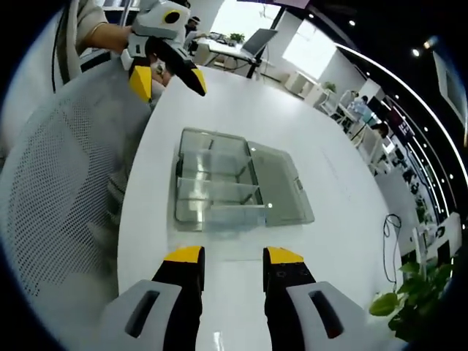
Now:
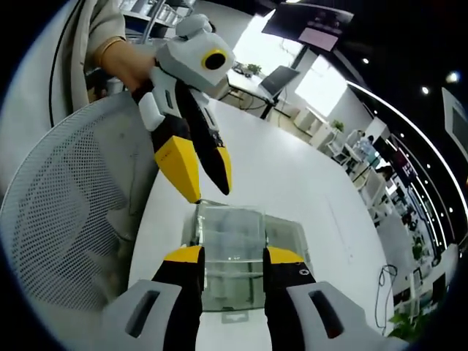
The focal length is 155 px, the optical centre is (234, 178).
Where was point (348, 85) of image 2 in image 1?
[337, 47]
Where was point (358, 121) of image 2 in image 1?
[351, 82]
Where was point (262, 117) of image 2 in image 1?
[248, 76]
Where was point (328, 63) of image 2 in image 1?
[314, 26]
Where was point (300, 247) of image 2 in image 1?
[290, 175]
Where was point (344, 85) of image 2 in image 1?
[333, 48]
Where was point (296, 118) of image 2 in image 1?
[287, 82]
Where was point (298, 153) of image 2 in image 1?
[285, 104]
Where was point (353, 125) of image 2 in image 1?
[346, 86]
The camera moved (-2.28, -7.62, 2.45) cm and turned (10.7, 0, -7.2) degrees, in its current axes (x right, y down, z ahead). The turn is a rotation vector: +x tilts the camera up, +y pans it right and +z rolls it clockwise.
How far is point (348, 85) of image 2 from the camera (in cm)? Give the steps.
Same point in image 1: (337, 47)
Lens distortion: too large to triangulate
Estimated depth ≈ 350.8 cm
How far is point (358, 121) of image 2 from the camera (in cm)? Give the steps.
Same point in image 1: (351, 82)
Lens distortion: too large to triangulate
Estimated depth ≈ 416.9 cm
